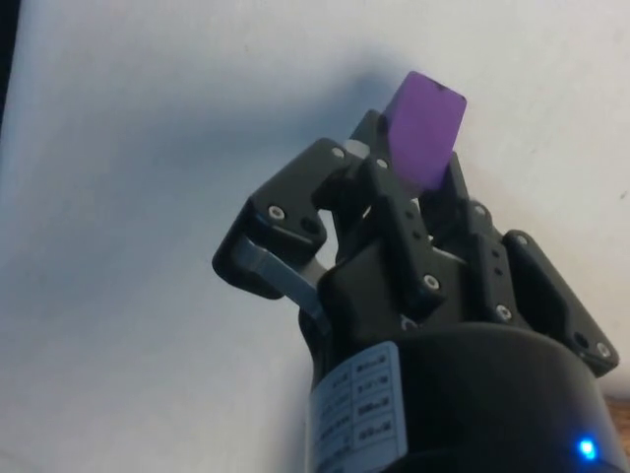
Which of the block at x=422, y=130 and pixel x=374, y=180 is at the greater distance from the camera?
The block at x=422, y=130 is farther.

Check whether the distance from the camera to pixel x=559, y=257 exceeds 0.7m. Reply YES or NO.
NO

